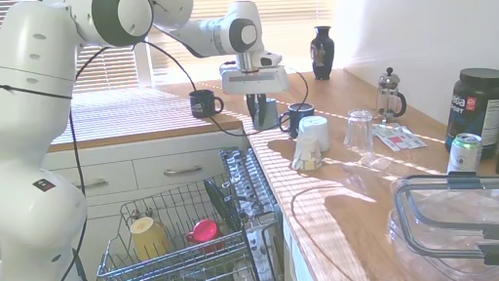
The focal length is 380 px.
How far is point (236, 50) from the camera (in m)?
0.95
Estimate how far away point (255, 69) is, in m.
1.06
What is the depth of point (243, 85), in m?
1.09
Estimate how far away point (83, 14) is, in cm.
58.2
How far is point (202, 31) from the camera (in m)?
0.96
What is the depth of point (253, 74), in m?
1.07
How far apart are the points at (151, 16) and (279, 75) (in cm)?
47.3
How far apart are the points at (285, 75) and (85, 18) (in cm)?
57.9
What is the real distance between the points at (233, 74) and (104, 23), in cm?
54.8
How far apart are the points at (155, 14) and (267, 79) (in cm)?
41.1
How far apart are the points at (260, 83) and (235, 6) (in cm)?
21.8
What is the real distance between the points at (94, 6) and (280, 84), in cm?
57.4
